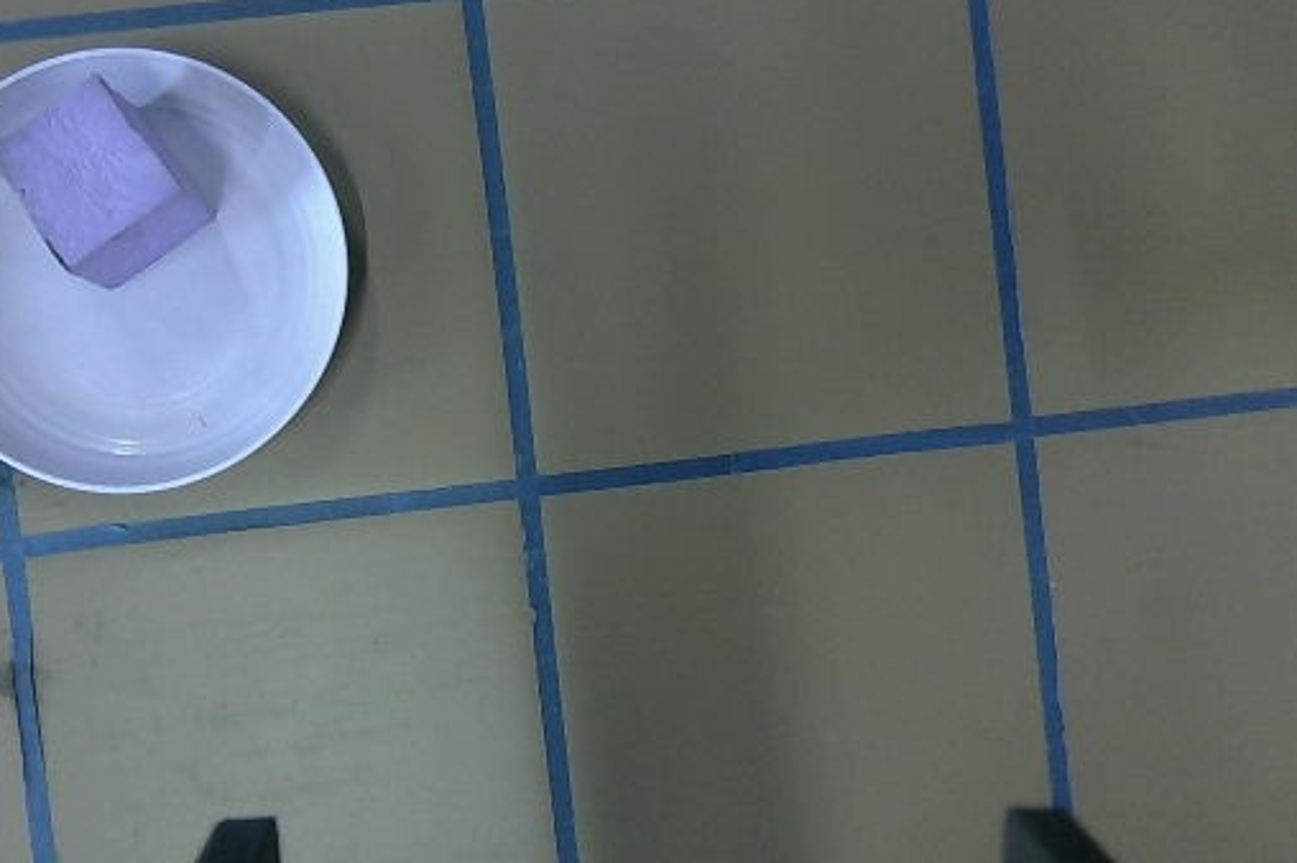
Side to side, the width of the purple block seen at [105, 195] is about 6 centimeters.
